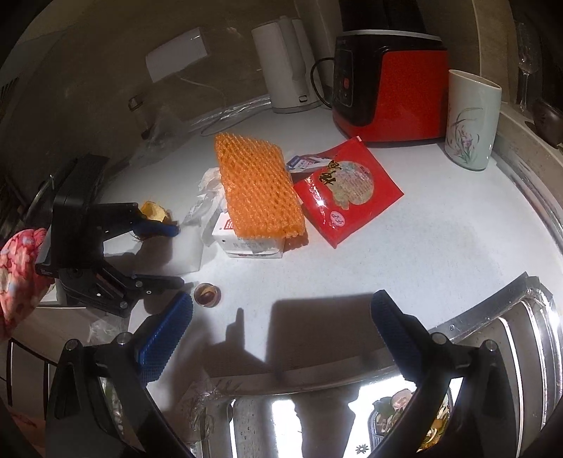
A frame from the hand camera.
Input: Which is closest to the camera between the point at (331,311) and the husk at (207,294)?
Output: point at (331,311)
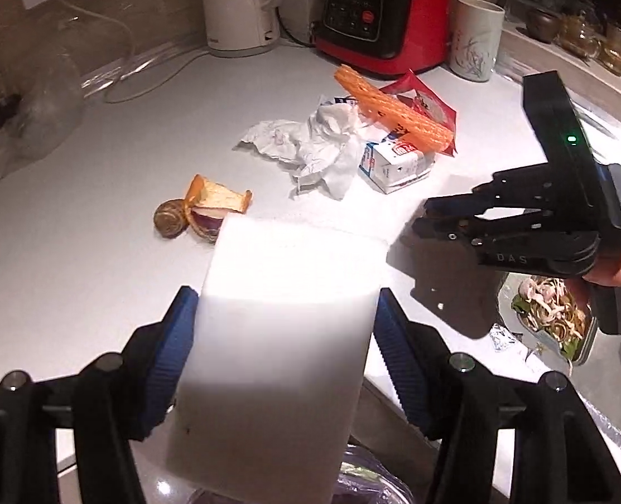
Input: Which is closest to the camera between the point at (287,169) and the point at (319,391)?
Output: point at (319,391)
